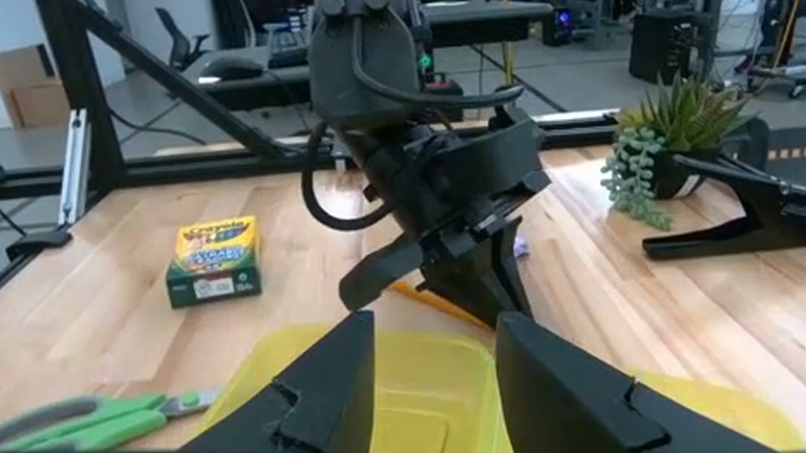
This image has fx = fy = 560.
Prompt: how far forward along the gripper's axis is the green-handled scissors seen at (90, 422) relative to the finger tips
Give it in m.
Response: Around 0.171 m

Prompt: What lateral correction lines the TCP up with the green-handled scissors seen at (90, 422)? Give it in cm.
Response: Left 18.7 cm

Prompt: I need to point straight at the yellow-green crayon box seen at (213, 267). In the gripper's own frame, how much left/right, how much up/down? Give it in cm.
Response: Left 15.2 cm, down 12.4 cm

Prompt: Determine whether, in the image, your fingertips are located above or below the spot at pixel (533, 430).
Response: Above

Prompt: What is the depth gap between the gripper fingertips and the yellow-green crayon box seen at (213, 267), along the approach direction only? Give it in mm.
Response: Around 312 mm

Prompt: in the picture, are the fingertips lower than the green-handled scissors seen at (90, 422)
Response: No

